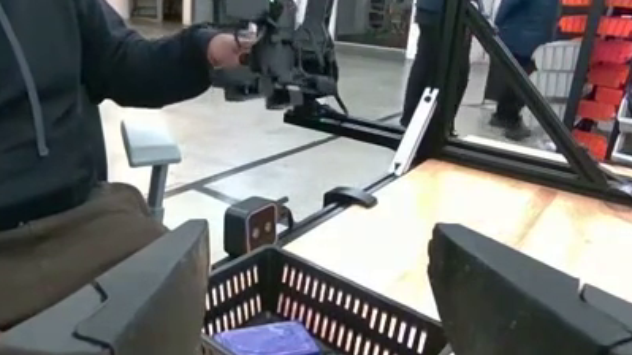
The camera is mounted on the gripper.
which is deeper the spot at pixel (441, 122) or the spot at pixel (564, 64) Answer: spot at pixel (564, 64)
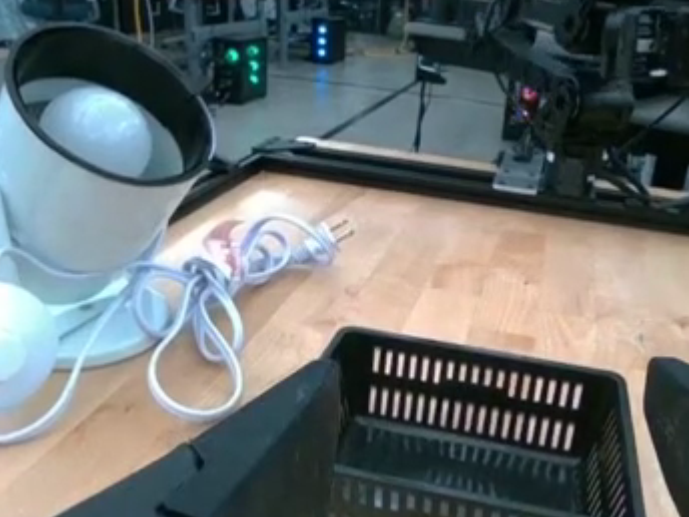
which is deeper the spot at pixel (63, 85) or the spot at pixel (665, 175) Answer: spot at pixel (665, 175)
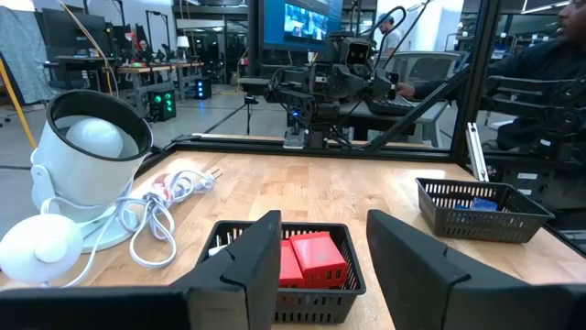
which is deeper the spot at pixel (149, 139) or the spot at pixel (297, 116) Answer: spot at pixel (297, 116)
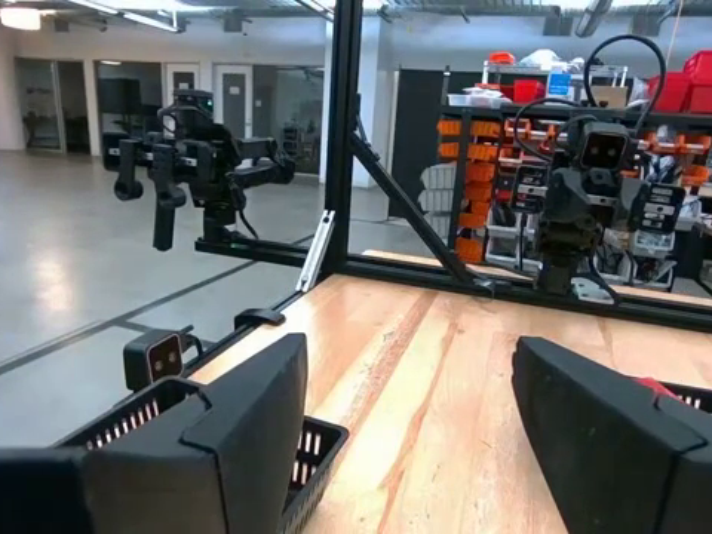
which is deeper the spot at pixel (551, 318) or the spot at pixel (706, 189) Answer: spot at pixel (706, 189)
